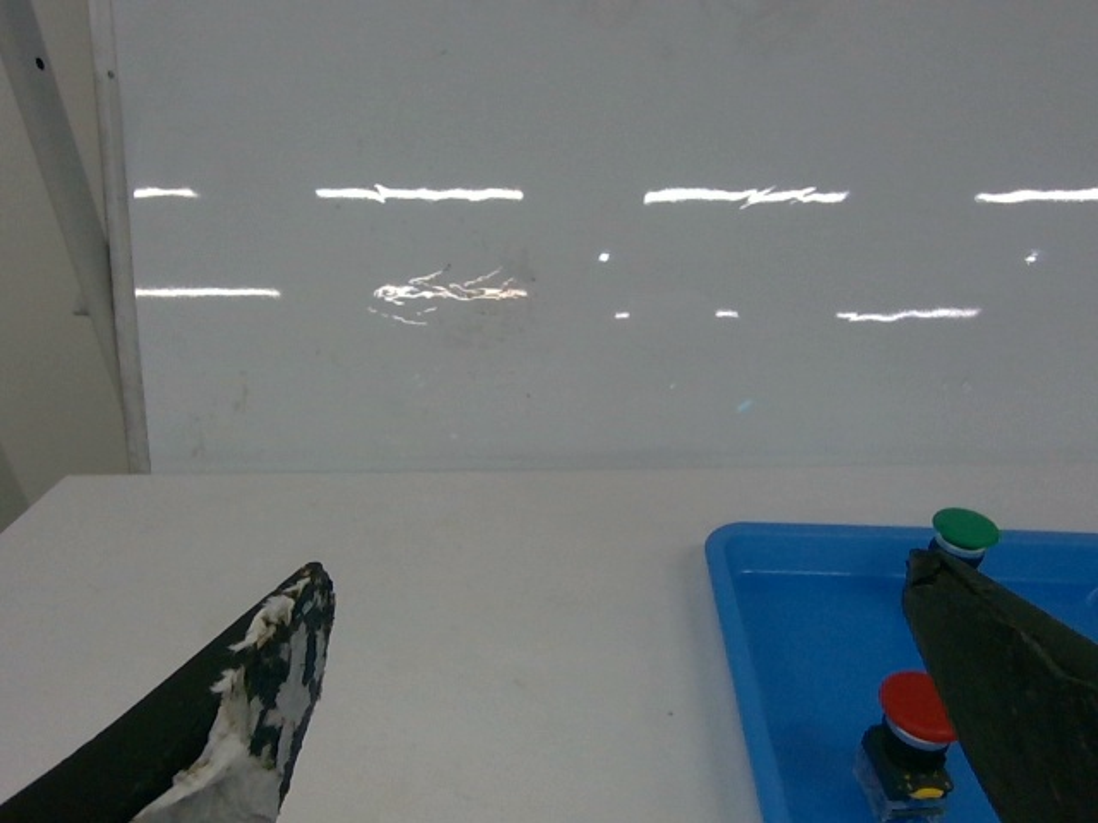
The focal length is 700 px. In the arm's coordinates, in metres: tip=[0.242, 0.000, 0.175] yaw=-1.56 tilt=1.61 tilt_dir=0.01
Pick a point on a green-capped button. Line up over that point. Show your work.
Green-capped button: at (965, 528)
Spot straight below the gripper: below the picture
Gap right in the picture ≈ 0.245 m
Gap up in the picture ≈ 0.276 m
Picture right, in the arm's axes = (cos(yaw), sin(yaw)) = (cos(-1.56), sin(-1.56)) = (0.011, -1.000)
Picture up, in the arm's axes = (-sin(yaw), cos(yaw)) = (1.000, 0.011)
Move = gap right · picture right + gap up · picture up = 0.245 · (0.011, -1.000) + 0.276 · (1.000, 0.011) = (0.279, -0.242) m
Target = tip + move = (0.242, 0.000) + (0.279, -0.242) = (0.521, -0.242) m
Length of the move = √(0.279² + (-0.242)²) = 0.369 m
Lined up already (within 0.02 m)? 0.369 ≥ 0.02, so no
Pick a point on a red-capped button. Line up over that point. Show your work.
Red-capped button: at (915, 734)
Spot straight below the gripper: below the picture
Gap right in the picture ≈ 0.149 m
Gap up in the picture ≈ 0.131 m
Picture right, in the arm's axes = (cos(yaw), sin(yaw)) = (cos(-1.56), sin(-1.56)) = (0.011, -1.000)
Picture up, in the arm's axes = (-sin(yaw), cos(yaw)) = (1.000, 0.011)
Move = gap right · picture right + gap up · picture up = 0.149 · (0.011, -1.000) + 0.131 · (1.000, 0.011) = (0.133, -0.148) m
Target = tip + move = (0.242, 0.000) + (0.133, -0.148) = (0.375, -0.148) m
Length of the move = √(0.133² + (-0.148)²) = 0.199 m
Lined up already (within 0.02 m)? 0.199 ≥ 0.02, so no
